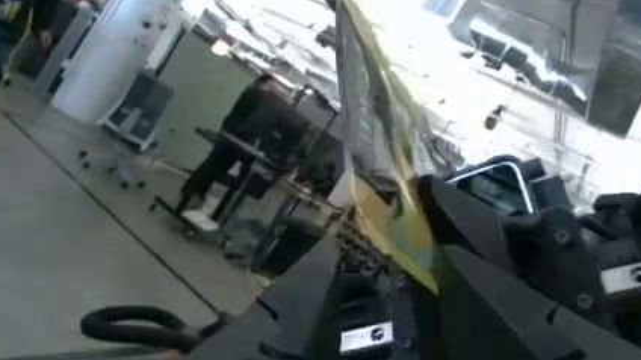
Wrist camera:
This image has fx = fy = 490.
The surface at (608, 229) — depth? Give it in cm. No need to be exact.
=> 18
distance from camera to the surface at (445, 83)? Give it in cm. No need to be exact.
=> 469
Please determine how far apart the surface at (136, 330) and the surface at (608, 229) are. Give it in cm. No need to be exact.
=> 190
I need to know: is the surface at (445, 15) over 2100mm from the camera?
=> yes
